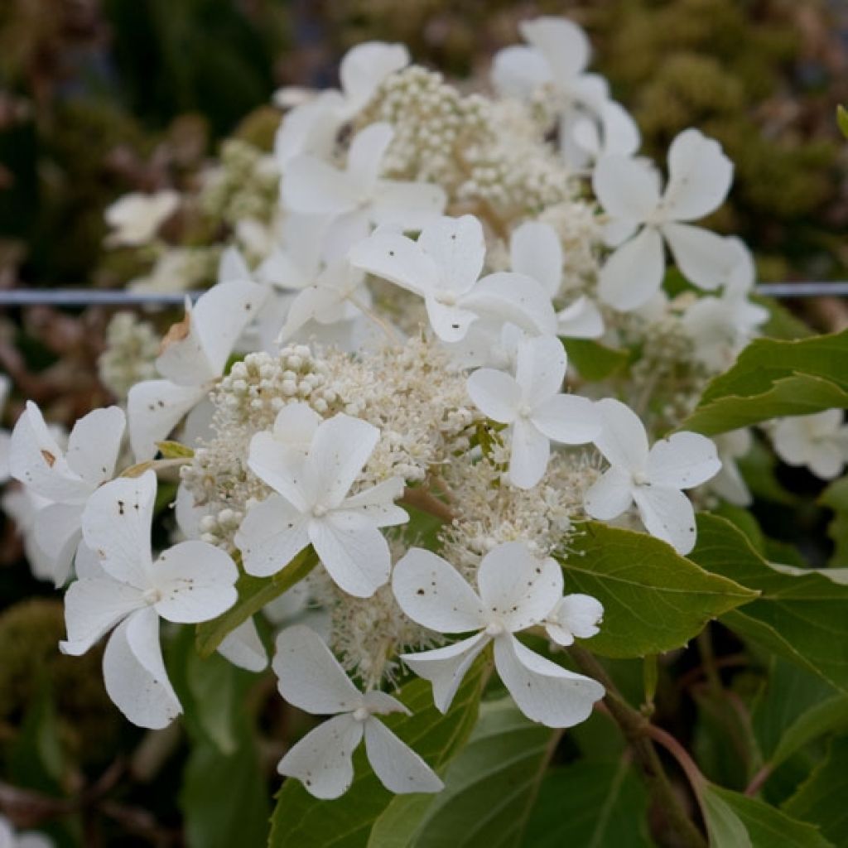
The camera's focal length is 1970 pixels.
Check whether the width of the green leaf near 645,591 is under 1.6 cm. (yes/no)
no

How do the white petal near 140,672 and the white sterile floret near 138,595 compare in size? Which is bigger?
the white sterile floret

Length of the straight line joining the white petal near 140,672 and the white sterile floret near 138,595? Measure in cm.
1.3 cm

